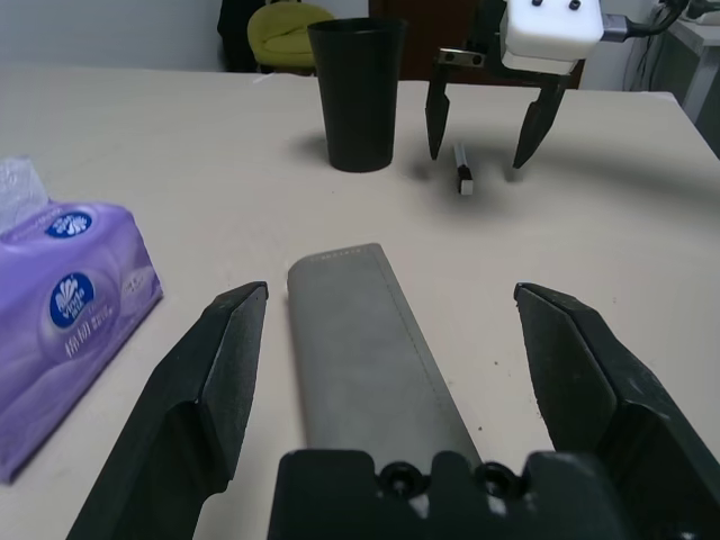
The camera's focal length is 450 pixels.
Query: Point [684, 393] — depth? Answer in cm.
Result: 19.5 cm
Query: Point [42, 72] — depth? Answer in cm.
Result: 86.6 cm
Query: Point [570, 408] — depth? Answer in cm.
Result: 9.0 cm
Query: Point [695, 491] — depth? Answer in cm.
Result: 6.3 cm
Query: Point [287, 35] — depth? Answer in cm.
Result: 170.6 cm
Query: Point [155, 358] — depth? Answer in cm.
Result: 22.6 cm
